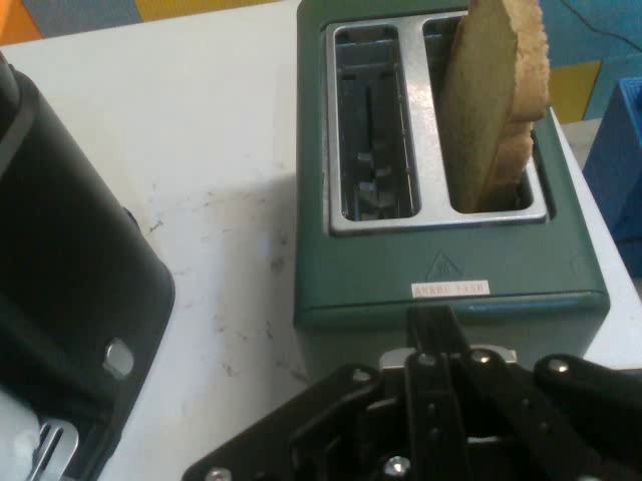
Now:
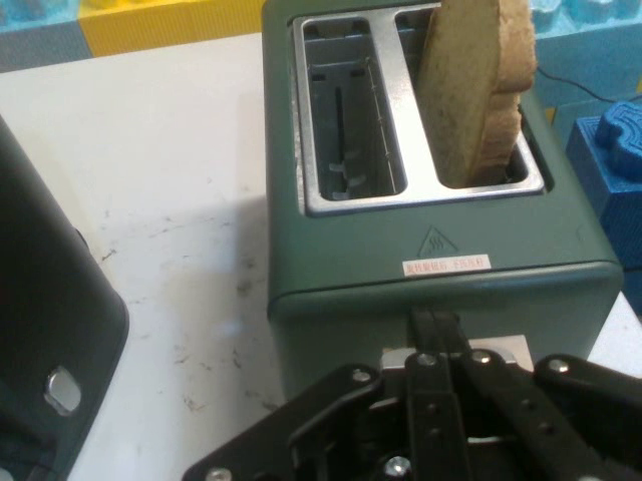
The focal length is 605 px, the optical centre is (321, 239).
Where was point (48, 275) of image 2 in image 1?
[104, 260]
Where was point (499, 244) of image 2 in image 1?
[499, 270]
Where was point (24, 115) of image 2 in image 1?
[75, 84]
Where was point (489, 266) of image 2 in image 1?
[488, 291]
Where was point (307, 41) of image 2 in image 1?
[339, 46]
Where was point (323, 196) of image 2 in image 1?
[345, 216]
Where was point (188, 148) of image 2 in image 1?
[227, 122]
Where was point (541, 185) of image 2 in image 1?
[543, 214]
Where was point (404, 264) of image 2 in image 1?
[413, 286]
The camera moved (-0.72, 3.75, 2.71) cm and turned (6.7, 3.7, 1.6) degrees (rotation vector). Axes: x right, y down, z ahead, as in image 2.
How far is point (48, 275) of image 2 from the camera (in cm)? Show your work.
Match in image 1: (104, 260)
Lens distortion: small
Corrected for the turn = (104, 260) rotated by (-6.7, -3.7, -1.6) degrees = (58, 340)
Parallax in y = 340 - 275 = 65 px
Pixels from centre = 340 - 239 = 101 px
Depth = (focal length × move down - pixels from centre × move ahead) / parallax = (605 × 3.75 - 101 × 2.71) / 65 = (2268.75 - 273.71) / 65 = 1995.04 / 65 = 30.7 cm
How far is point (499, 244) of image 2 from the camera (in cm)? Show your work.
Match in image 1: (499, 270)
Lens distortion: small
Corrected for the turn = (499, 270) rotated by (-6.7, -3.7, -1.6) degrees = (461, 336)
Parallax in y = 336 - 244 = 92 px
Pixels from centre = 336 - 239 = 97 px
Depth = (focal length × move down - pixels from centre × move ahead) / parallax = (605 × 3.75 - 97 × 2.71) / 92 = (2268.75 - 262.87) / 92 = 2005.88 / 92 = 21.8 cm
